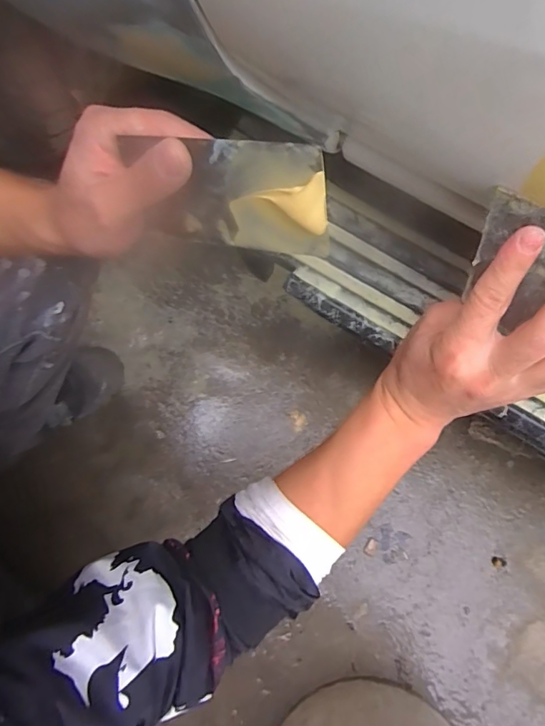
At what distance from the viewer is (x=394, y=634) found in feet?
2.091

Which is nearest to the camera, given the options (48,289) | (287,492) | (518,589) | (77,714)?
(77,714)

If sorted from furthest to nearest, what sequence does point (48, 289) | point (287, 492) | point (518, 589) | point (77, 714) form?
point (518, 589) → point (48, 289) → point (287, 492) → point (77, 714)

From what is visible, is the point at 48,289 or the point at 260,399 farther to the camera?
the point at 260,399

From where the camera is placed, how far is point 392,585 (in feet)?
2.121

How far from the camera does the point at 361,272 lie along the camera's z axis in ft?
1.326

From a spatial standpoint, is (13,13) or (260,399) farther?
(260,399)

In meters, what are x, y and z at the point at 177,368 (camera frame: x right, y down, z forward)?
(-0.144, 0.008, 0.720)

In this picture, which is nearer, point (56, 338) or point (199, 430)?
point (56, 338)

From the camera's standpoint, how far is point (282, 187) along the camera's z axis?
239mm

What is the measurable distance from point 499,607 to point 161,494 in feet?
1.590

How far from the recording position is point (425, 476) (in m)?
0.667

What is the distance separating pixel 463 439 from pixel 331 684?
369 millimetres

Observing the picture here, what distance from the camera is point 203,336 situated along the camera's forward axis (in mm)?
731

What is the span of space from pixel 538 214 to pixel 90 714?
0.347 m

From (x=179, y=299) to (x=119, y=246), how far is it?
1.556 ft

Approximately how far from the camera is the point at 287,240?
272 mm

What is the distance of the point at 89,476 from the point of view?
2.260ft

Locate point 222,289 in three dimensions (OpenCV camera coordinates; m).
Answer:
(-0.078, -0.114, 0.743)

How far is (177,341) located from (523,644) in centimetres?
63.5

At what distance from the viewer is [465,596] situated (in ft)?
2.120

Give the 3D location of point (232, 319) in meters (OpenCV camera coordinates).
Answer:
(-0.061, -0.067, 0.734)

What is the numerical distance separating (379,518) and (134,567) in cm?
43.0
